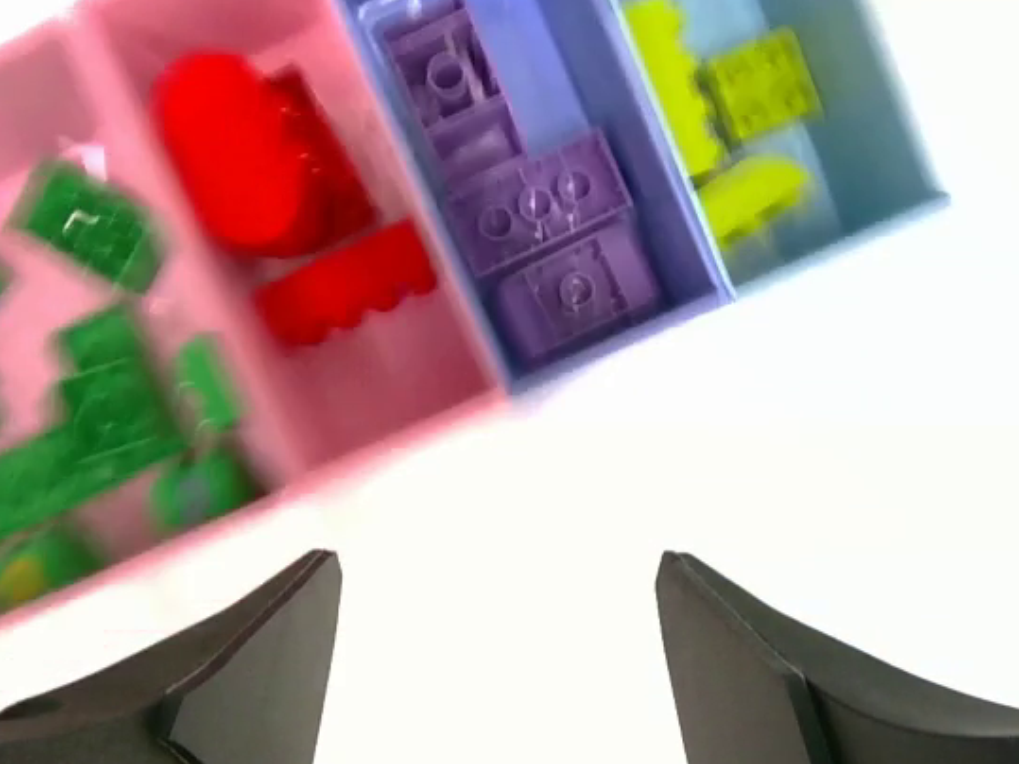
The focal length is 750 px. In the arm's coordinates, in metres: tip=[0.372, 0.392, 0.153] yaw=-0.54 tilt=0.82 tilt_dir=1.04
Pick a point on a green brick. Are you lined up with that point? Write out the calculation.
Green brick: pixel (70, 210)
Going straight down, the gripper lands at: (506, 494)
Gap right in the image ≈ -0.160 m
Gap up in the image ≈ 0.109 m
Image right, in the arm's axes = (cos(yaw), sin(yaw)) = (cos(-0.54), sin(-0.54)) = (0.858, -0.514)
Image up, in the arm's axes = (-sin(yaw), cos(yaw)) = (0.514, 0.858)
Move = gap right × image right + gap up × image up = -0.160 × (0.858, -0.514) + 0.109 × (0.514, 0.858) = (-0.081, 0.176) m
New position = tip + move = (0.372, 0.392) + (-0.081, 0.176) = (0.291, 0.568) m
Distance to move = √((-0.081)² + 0.176²) = 0.194 m
Lined up (within 0.02 m)? 0.194 ≥ 0.02, so no
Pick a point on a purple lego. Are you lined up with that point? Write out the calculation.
Purple lego: pixel (596, 286)
Going straight down, the gripper lands at: (506, 494)
Gap right in the image ≈ 0.035 m
Gap up in the image ≈ 0.080 m
Image right, in the arm's axes = (cos(yaw), sin(yaw)) = (cos(-0.54), sin(-0.54)) = (0.858, -0.514)
Image up, in the arm's axes = (-sin(yaw), cos(yaw)) = (0.514, 0.858)
Move = gap right × image right + gap up × image up = 0.035 × (0.858, -0.514) + 0.080 × (0.514, 0.858) = (0.071, 0.051) m
New position = tip + move = (0.372, 0.392) + (0.071, 0.051) = (0.443, 0.443) m
Distance to move = √(0.071² + 0.051²) = 0.087 m
Lined up (within 0.02 m)? 0.087 ≥ 0.02, so no
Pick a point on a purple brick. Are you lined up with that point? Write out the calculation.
Purple brick: pixel (520, 210)
Going straight down, the gripper lands at: (506, 494)
Gap right in the image ≈ 0.007 m
Gap up in the image ≈ 0.108 m
Image right, in the arm's axes = (cos(yaw), sin(yaw)) = (cos(-0.54), sin(-0.54)) = (0.858, -0.514)
Image up, in the arm's axes = (-sin(yaw), cos(yaw)) = (0.514, 0.858)
Move = gap right × image right + gap up × image up = 0.007 × (0.858, -0.514) + 0.108 × (0.514, 0.858) = (0.062, 0.089) m
New position = tip + move = (0.372, 0.392) + (0.062, 0.089) = (0.434, 0.481) m
Distance to move = √(0.062² + 0.089²) = 0.108 m
Lined up (within 0.02 m)? 0.108 ≥ 0.02, so no
